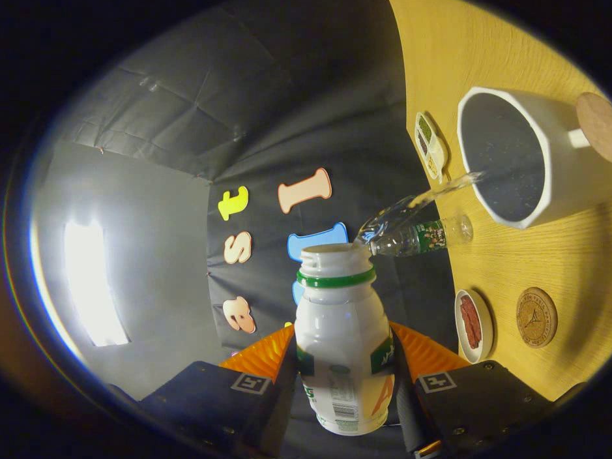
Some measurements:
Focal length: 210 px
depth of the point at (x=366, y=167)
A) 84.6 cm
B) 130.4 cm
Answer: A
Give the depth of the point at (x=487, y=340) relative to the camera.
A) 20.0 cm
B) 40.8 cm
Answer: A
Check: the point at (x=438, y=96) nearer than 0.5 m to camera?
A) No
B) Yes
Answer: B
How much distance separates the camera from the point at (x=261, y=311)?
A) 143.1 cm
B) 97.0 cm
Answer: B
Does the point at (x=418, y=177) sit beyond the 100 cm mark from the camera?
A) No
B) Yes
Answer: A
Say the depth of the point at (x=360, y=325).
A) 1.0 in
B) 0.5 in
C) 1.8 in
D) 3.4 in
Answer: D
